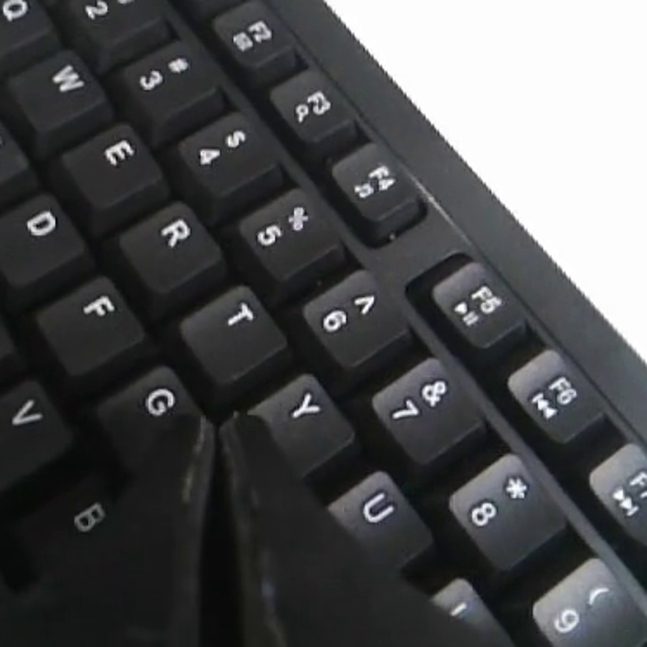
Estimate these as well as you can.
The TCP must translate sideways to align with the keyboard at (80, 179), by 2.3 cm left.
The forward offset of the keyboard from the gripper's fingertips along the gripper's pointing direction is 4.7 cm.
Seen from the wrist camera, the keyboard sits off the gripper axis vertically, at 3.9 cm up.
